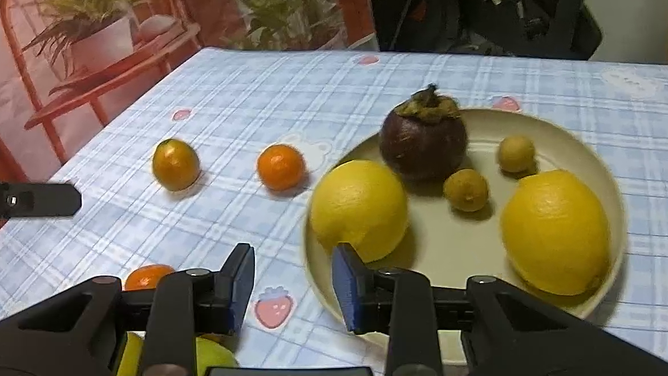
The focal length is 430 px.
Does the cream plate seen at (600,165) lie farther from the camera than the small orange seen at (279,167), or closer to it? Closer
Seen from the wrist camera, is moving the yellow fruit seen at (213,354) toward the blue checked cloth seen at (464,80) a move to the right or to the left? Right
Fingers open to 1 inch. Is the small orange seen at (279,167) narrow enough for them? No
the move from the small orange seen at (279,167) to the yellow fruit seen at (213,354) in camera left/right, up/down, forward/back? Left 1.2 inches, down 3.4 inches, back 4.9 inches
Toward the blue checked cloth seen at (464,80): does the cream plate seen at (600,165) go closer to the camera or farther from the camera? Farther
